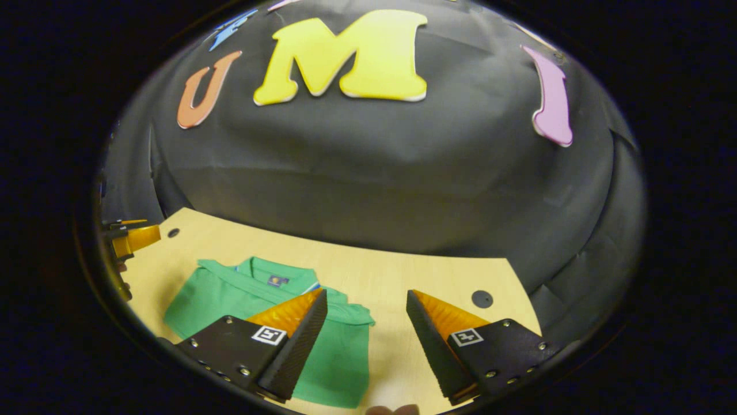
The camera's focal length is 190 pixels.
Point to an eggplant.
I don't see an eggplant.

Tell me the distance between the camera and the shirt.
23.7 cm

